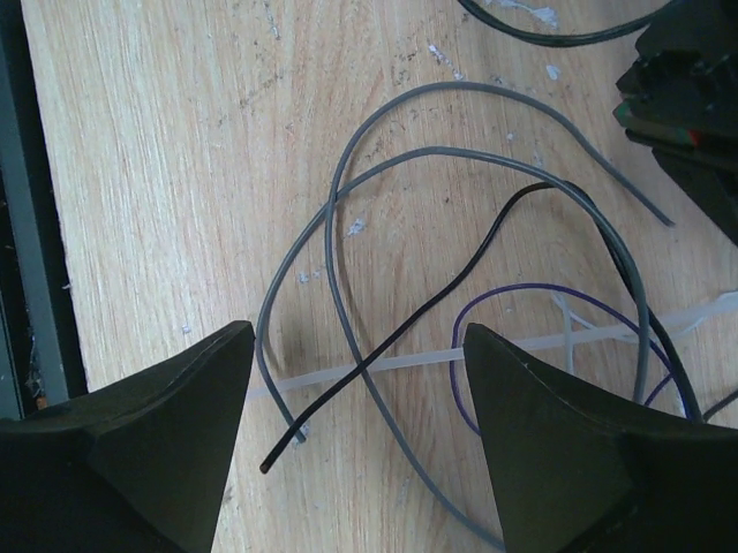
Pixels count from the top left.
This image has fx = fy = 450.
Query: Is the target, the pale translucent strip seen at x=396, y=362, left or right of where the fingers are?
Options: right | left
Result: right
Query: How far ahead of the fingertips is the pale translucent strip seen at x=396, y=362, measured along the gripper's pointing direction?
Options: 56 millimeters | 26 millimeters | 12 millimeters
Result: 12 millimeters
